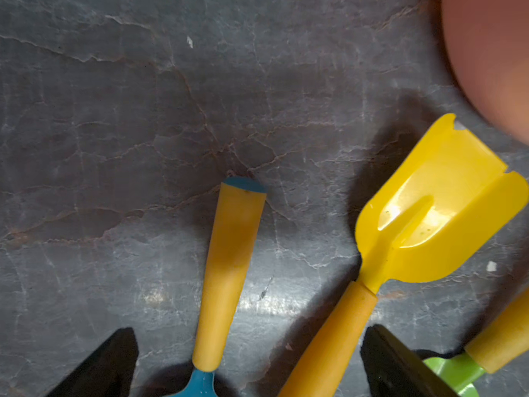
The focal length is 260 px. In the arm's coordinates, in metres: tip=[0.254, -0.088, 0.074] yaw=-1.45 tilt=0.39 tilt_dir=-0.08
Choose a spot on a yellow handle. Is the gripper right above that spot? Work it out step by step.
Yellow handle: at (305, 395)
Going straight down, the gripper lands at: (242, 281)
Offset right in the picture: about 0.035 m
Offset up in the picture: about -0.060 m
Picture right, in the arm's axes = (cos(yaw), sin(yaw)) = (cos(-1.45), sin(-1.45)) = (0.121, -0.993)
Picture up, in the arm's axes = (-sin(yaw), cos(yaw)) = (0.993, 0.121)
Move = offset right * picture right + offset up * picture up = 0.035 * (0.121, -0.993) + (-0.060) * (0.993, 0.121) = (-0.055, -0.042) m
Goal = tip + move = (0.254, -0.088) + (-0.055, -0.042) = (0.199, -0.130) m
Distance to move = sqrt((-0.055)^2 + (-0.042)^2) = 0.069 m
Lined up (within 0.02 m)? 0.069 >= 0.02, so no
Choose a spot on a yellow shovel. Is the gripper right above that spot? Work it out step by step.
Yellow shovel: at (449, 197)
Going straight down, the gripper lands at: (242, 281)
Offset right in the picture: about 0.124 m
Offset up in the picture: about 0.042 m
Picture right, in the arm's axes = (cos(yaw), sin(yaw)) = (cos(-1.45), sin(-1.45)) = (0.121, -0.993)
Picture up, in the arm's axes = (-sin(yaw), cos(yaw)) = (0.993, 0.121)
Move = offset right * picture right + offset up * picture up = 0.124 * (0.121, -0.993) + 0.042 * (0.993, 0.121) = (0.057, -0.118) m
Goal = tip + move = (0.254, -0.088) + (0.057, -0.118) = (0.311, -0.206) m
Distance to move = sqrt(0.057^2 + (-0.118)^2) = 0.131 m
Lined up (within 0.02 m)? 0.131 >= 0.02, so no
